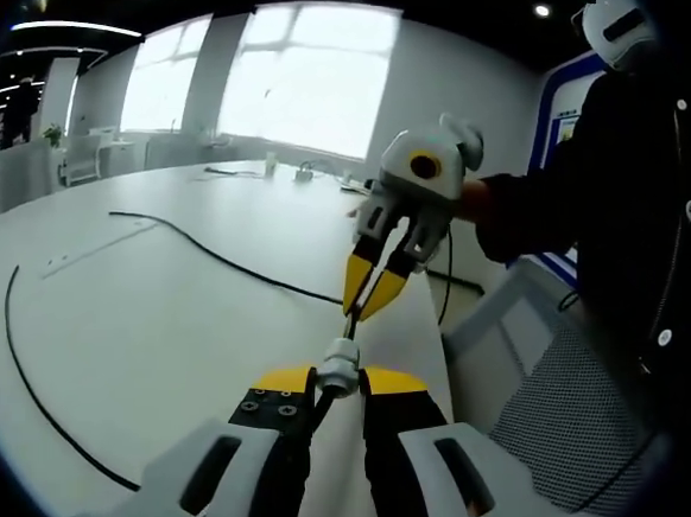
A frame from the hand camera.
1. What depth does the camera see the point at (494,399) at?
In camera coordinates, the point at (494,399) has a depth of 20.6 cm.
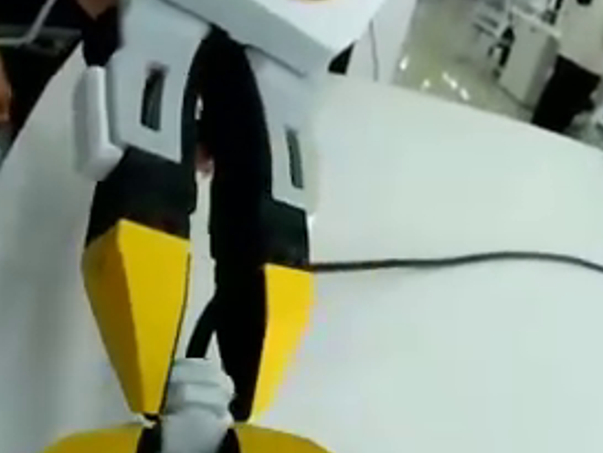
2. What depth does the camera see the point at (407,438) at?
In camera coordinates, the point at (407,438) has a depth of 22.8 cm.
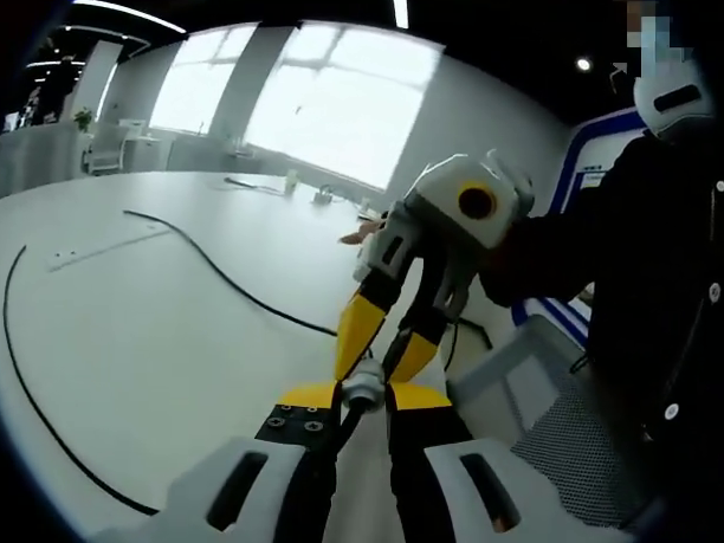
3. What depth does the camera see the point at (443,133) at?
In camera coordinates, the point at (443,133) has a depth of 205.2 cm.
